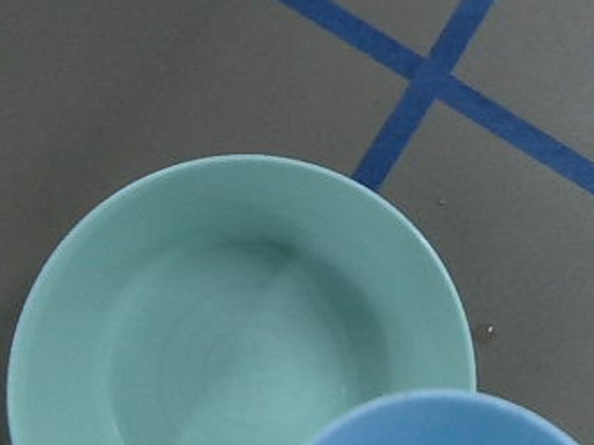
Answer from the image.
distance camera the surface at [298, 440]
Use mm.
I'd estimate 249 mm.

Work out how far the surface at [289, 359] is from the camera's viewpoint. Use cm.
The camera is 25.4 cm from the surface at [289, 359].

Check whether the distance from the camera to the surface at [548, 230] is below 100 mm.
No.

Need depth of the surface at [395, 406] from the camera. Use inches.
Roughly 5.2 in.

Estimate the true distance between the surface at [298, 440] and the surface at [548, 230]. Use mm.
It comes to 106 mm.

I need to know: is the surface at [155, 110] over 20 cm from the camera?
Yes.

